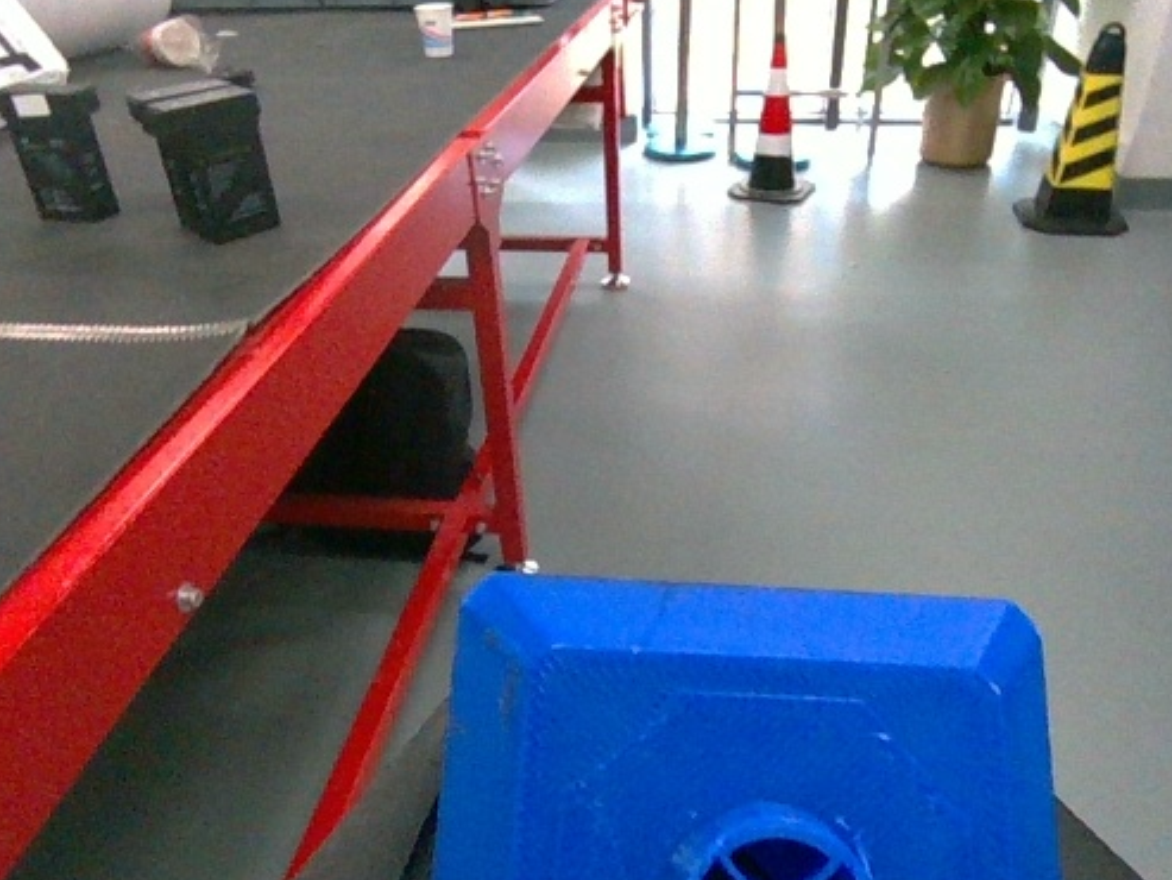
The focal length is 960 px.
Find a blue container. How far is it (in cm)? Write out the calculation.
Pixel: (754, 812)
Opposite edges: (440, 806), (1051, 806)
Apparent size = 1051 - 440 = 611 px
Physical size: about 4.3 cm
Distance = focal length * physical size / apparent size = 960 * 4.3 / 611 = 6.8 cm
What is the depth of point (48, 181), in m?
0.965
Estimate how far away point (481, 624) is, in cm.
7.0
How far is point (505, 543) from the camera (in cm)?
172.8
